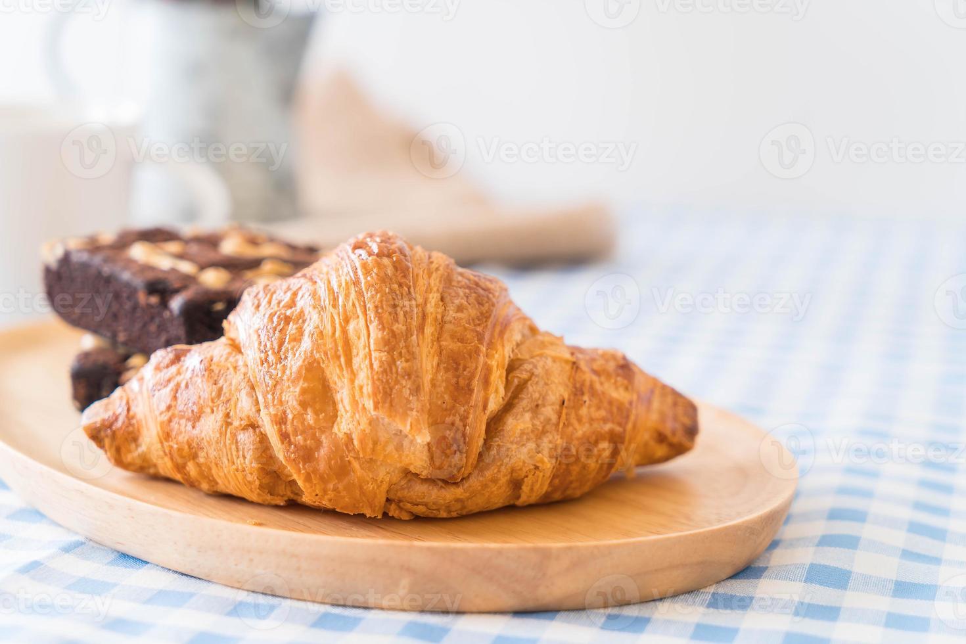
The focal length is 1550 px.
**whether the beige cloth napkin is farther from the viewer than the chocolate brownie near (162, 282)
Answer yes or no.**
Yes.

**What's the range from the camera to the golden brown croissant near (388, 397)?**
The golden brown croissant near (388, 397) sits about 357 millimetres away.

**Order pixel (462, 394) and pixel (601, 225) by distance to the camera: which is closest?**
Pixel (462, 394), by the look of it.

**How far do you reckon the chocolate brownie near (162, 282) is from the beige cloth napkin near (414, 201)?**
Around 297 millimetres, point to point.

**From this vantage point, how far off is pixel (944, 124)?**
Around 932 millimetres.

